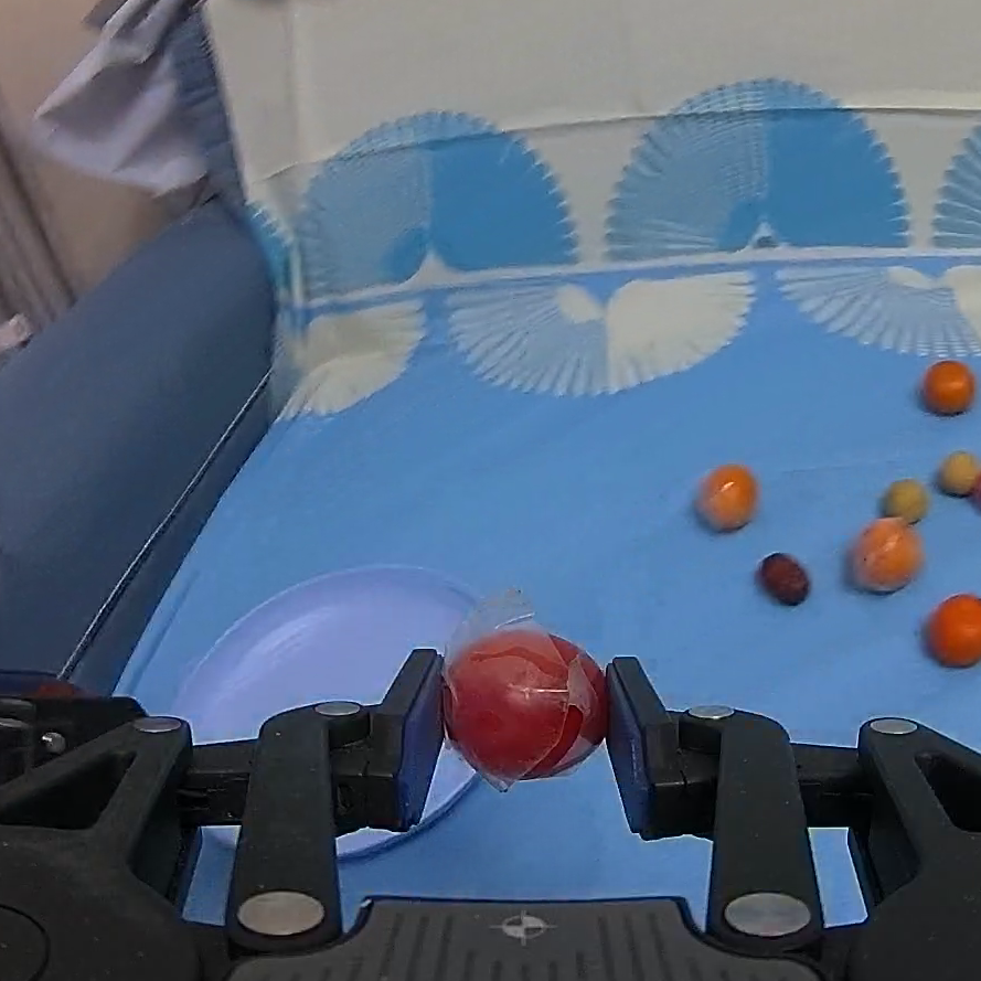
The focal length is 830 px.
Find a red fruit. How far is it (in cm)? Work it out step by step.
Pixel: (523, 694)
Edges: (509, 629), (541, 776)
Size in the image = sqrt((541 - 509)**2 + (776 - 629)**2) = 150 px
Actual size ~ 2.5 cm
Distance from the camera = focal length * actual size / size in the image = 830 * 2.5 / 150 = 13.8 cm
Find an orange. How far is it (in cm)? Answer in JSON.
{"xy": [964, 625], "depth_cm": 36.6}
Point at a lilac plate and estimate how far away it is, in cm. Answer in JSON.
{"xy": [340, 635], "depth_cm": 48.8}
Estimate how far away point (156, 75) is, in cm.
73.0
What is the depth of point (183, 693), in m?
0.447
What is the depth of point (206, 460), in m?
0.637
